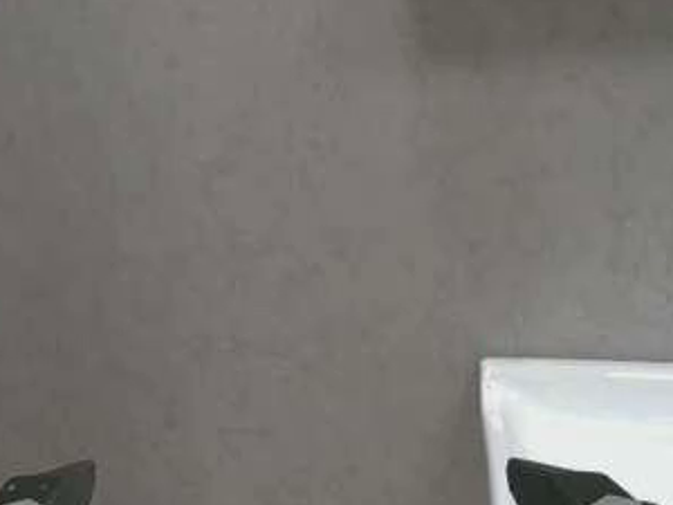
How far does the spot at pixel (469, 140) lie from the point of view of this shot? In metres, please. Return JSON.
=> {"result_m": 0.202}
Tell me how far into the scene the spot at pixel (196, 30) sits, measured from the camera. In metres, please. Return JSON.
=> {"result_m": 0.204}
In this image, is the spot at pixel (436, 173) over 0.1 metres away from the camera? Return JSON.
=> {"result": true}
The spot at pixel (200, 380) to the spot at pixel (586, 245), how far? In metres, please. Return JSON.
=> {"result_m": 0.098}
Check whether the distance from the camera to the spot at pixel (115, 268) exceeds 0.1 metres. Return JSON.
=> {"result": true}
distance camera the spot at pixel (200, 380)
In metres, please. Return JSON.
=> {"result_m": 0.220}
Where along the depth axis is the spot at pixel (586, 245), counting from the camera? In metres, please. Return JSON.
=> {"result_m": 0.204}
